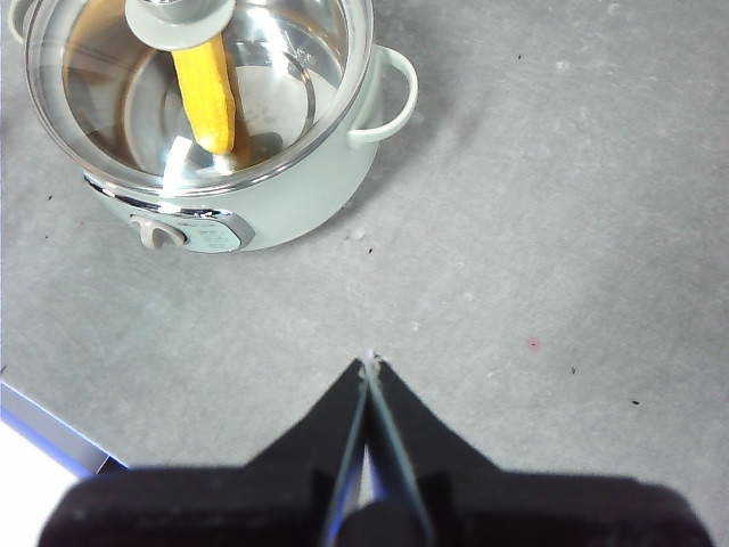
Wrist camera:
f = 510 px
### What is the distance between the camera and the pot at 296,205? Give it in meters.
0.375

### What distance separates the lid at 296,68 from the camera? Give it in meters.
0.461

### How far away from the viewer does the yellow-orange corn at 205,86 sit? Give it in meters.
0.357

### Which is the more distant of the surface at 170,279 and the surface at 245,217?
surface at 170,279

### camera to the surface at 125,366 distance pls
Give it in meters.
0.437

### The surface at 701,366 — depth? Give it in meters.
0.421

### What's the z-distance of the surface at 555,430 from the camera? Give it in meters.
0.413

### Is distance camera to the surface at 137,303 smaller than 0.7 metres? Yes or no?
yes

